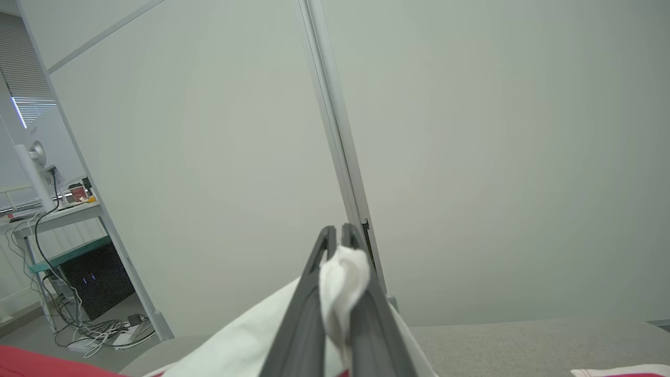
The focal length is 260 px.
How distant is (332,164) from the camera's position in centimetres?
76.8

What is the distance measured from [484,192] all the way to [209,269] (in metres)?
1.00

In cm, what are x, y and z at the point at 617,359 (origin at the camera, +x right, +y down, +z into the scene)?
(40.1, 21.3, 33.9)

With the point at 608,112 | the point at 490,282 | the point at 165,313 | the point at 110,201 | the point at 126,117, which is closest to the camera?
the point at 608,112

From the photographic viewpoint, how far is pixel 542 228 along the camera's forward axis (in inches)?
25.52

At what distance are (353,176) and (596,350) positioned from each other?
60.6 cm

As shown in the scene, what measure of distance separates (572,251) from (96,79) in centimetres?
159.4

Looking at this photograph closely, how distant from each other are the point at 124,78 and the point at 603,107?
4.521 feet

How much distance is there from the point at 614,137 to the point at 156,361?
3.779 ft

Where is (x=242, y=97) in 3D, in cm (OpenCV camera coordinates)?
(-27.5, -33.3, 77.9)

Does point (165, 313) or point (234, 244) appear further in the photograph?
point (165, 313)

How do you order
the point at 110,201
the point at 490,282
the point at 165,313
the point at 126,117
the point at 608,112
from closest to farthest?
the point at 608,112
the point at 490,282
the point at 126,117
the point at 110,201
the point at 165,313

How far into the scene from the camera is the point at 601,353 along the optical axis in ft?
1.17

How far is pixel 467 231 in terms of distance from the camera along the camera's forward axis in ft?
2.32

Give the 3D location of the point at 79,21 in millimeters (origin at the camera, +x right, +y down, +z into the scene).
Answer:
(-868, -637, 836)

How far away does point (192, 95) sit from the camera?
32.33 inches

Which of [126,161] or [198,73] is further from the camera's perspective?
[126,161]

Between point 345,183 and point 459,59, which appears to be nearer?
point 459,59

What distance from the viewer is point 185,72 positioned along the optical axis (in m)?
0.80

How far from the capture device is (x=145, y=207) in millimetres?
1022

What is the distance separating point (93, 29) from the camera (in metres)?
0.83

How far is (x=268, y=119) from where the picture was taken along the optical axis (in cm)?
77.9

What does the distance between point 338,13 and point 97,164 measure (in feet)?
3.55
